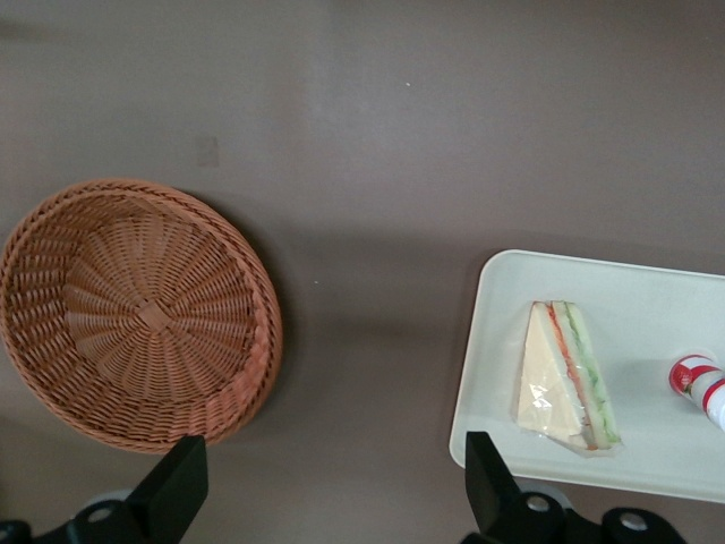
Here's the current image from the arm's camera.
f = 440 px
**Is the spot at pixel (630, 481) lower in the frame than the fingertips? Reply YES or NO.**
YES.

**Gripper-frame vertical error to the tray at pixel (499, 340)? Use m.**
0.068 metres down.

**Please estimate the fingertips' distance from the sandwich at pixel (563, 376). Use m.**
Around 0.323 metres.

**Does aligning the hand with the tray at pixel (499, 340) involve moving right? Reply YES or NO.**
YES.

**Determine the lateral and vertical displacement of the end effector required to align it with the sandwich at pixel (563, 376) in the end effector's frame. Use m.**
0.201 metres right and 0.081 metres down.

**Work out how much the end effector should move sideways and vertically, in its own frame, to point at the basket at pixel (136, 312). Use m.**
0.242 metres left and 0.039 metres down.

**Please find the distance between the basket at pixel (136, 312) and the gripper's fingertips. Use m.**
Around 0.407 metres.

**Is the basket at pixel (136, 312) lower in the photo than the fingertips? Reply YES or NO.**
NO.

